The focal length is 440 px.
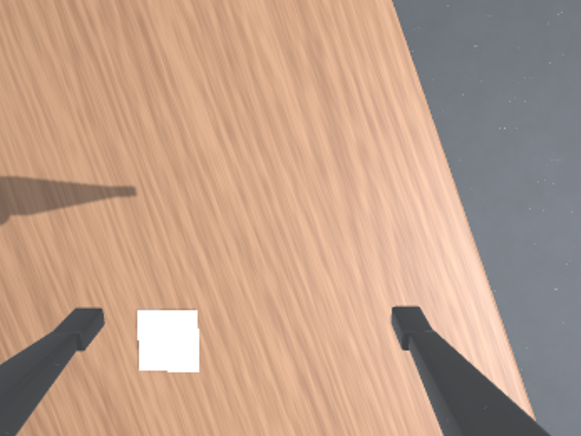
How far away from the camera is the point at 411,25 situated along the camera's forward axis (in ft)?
3.106

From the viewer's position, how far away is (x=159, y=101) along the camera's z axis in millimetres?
366

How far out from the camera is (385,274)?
1.142 ft

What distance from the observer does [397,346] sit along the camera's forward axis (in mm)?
349

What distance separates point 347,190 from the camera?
0.349 meters

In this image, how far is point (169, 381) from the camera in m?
0.374

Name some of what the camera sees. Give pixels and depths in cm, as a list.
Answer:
- tile [168, 341]: 37.1 cm

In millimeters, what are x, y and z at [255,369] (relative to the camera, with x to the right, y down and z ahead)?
(-29, 127, 365)

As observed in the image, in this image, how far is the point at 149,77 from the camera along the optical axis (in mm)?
366

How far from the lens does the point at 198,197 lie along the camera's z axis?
365 mm

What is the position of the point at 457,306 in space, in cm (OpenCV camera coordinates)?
(13.2, 6.9, 34.2)
